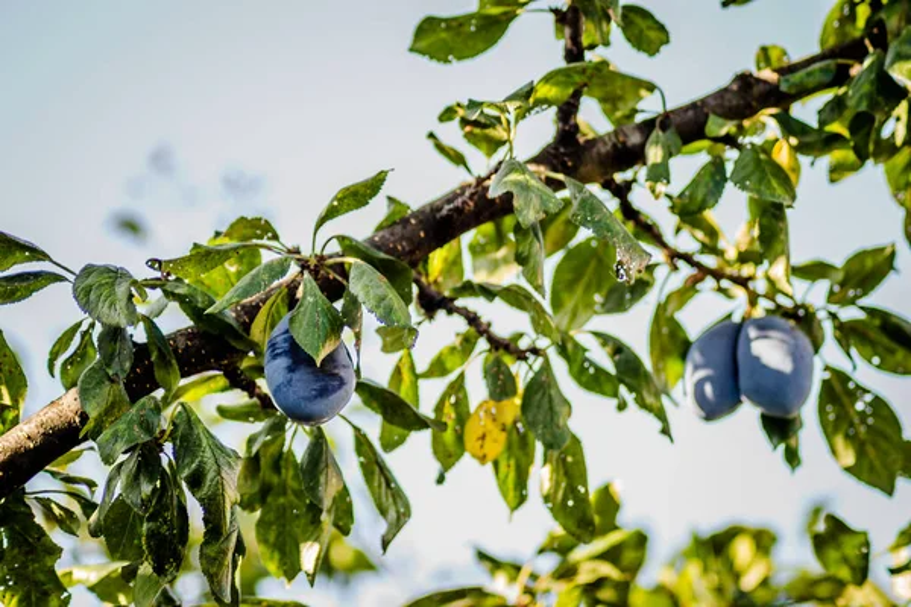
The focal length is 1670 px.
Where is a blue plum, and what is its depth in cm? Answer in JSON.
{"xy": [307, 378], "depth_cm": 60.1}
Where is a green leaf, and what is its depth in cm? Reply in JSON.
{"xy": [211, 495], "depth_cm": 56.8}
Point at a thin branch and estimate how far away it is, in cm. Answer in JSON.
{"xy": [662, 240], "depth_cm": 80.9}
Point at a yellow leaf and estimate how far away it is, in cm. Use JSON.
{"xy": [489, 428], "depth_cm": 76.8}
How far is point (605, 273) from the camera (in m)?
0.841
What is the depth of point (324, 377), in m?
0.604
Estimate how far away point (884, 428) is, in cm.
82.7
